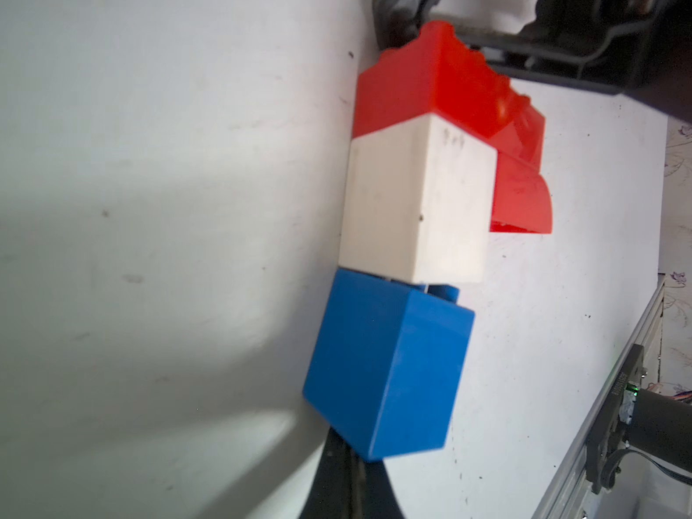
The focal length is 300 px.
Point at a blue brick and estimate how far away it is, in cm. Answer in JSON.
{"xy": [382, 381], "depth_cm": 7.3}
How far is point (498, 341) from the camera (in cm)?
16.7
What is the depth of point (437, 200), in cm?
7.5
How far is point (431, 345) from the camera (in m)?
0.080
